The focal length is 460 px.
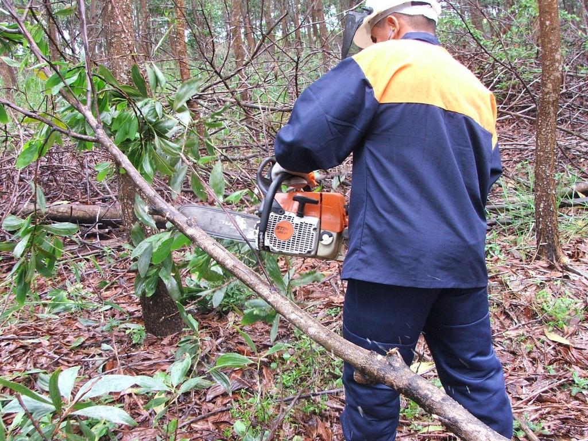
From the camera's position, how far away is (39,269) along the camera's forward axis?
2.28m

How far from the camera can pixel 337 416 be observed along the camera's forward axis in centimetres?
237

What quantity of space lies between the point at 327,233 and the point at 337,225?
55 mm

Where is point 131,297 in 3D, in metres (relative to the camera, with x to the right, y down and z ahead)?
(-1.22, 0.58, 3.41)

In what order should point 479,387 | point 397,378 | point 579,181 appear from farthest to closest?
point 579,181
point 479,387
point 397,378

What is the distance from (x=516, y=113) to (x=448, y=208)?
4.26 meters

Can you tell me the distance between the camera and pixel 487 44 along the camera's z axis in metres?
8.10

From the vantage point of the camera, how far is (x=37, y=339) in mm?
2875

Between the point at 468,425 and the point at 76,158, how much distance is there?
15.8 ft

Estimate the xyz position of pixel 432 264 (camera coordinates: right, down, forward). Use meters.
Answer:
(0.49, 0.16, 1.62)

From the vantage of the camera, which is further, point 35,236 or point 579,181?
point 579,181

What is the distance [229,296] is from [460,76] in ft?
6.92

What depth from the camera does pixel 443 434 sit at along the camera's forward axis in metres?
2.20

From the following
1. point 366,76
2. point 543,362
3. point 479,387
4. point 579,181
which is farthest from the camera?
point 579,181

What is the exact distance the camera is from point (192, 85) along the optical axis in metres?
2.07

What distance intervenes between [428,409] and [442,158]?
89 cm

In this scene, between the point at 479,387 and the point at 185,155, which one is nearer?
the point at 479,387

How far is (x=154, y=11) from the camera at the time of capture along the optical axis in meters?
11.2

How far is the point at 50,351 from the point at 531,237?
3868 millimetres

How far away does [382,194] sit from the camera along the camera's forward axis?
1639 mm

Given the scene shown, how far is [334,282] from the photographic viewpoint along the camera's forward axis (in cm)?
355

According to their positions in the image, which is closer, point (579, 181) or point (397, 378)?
point (397, 378)

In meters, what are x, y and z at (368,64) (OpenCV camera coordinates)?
(0.26, -0.54, 1.58)
